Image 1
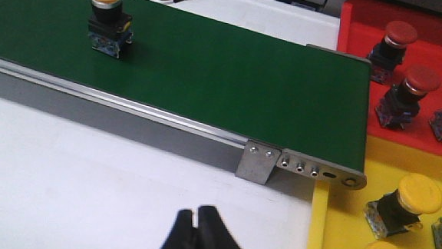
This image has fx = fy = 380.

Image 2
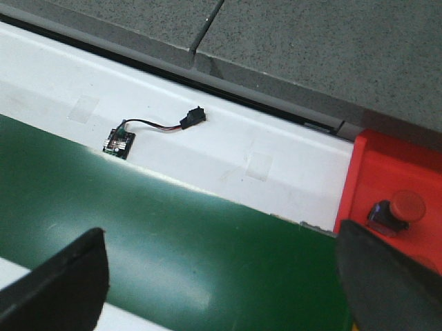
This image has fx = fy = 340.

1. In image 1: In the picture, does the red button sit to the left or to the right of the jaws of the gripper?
right
